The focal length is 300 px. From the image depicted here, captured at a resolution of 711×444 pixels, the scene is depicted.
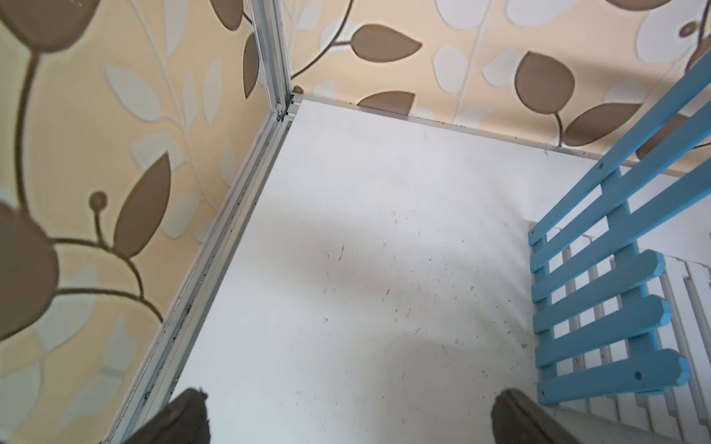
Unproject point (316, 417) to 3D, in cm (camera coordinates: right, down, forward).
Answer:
(-4.0, 18.6, 29.6)

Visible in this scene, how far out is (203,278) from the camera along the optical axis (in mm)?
393

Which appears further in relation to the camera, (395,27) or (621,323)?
(395,27)

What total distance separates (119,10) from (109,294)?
234mm

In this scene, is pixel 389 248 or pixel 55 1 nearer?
pixel 55 1

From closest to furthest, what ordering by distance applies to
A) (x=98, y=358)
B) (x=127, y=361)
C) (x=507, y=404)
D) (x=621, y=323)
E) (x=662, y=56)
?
(x=507, y=404) → (x=621, y=323) → (x=98, y=358) → (x=127, y=361) → (x=662, y=56)

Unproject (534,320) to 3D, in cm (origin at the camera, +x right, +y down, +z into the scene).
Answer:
(21.5, 11.2, 35.7)

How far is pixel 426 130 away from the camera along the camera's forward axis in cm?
51.6

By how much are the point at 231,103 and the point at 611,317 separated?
1.615 feet

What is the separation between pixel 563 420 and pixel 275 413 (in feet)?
0.984

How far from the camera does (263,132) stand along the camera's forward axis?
54.0cm

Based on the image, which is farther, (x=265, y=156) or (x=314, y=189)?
(x=265, y=156)

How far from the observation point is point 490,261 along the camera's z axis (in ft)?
1.305

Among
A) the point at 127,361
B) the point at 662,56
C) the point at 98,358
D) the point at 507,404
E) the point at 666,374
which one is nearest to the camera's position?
the point at 507,404

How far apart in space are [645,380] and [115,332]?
0.450m

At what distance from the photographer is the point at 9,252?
199 mm

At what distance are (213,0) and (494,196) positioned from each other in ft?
1.447

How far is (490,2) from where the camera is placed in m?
0.402

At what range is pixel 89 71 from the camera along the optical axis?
0.765 ft

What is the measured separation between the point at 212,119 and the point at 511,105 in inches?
18.15

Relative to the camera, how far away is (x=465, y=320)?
0.355 meters

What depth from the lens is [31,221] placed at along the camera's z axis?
0.687ft

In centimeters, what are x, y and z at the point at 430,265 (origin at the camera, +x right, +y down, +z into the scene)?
(9.8, 5.4, 38.9)
